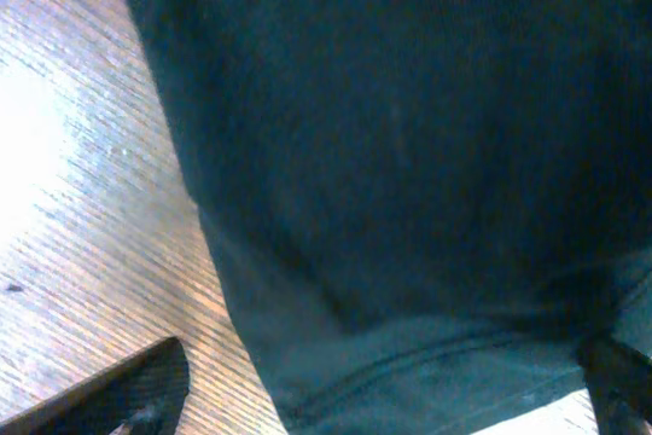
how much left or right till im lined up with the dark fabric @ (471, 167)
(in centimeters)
right by 2.3cm
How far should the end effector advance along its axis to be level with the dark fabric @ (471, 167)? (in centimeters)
1.6cm
